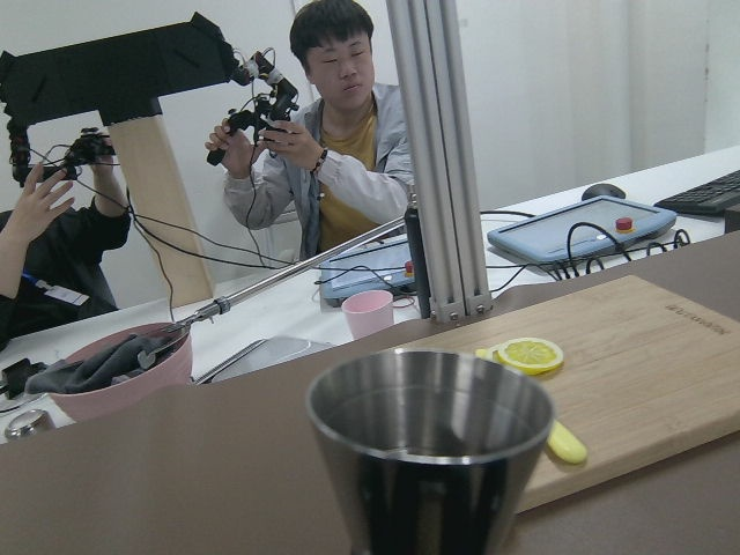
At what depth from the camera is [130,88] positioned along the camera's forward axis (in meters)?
1.027

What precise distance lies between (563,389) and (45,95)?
1.043 meters

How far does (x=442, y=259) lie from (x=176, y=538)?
1.209ft

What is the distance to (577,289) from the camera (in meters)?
0.630

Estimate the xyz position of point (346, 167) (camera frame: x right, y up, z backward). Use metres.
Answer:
(-0.055, 0.256, -1.212)

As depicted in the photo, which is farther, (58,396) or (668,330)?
(58,396)

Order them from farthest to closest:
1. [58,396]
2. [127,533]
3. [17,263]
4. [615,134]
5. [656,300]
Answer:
[615,134]
[17,263]
[58,396]
[656,300]
[127,533]

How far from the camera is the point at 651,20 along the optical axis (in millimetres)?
2145

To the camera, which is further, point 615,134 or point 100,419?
point 615,134

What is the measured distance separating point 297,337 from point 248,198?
0.589 metres

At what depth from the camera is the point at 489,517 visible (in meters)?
0.183

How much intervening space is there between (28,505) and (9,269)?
0.832 m

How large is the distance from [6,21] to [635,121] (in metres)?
2.600

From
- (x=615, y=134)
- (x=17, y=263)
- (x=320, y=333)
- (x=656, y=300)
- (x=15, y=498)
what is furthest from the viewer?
(x=615, y=134)

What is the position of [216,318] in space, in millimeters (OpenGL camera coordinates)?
(-307, -76, -1073)

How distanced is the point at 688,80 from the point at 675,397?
6.989ft

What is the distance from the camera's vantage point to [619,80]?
7.578 feet

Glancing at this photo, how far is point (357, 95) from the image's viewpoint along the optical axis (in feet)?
4.297

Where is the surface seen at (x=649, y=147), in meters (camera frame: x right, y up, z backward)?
(1.220, 0.584, -2.351)

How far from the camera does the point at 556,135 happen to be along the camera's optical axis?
2.703 metres

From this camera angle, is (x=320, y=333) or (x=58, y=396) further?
(x=320, y=333)

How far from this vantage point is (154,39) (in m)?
1.008

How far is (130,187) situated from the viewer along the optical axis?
3.561 ft
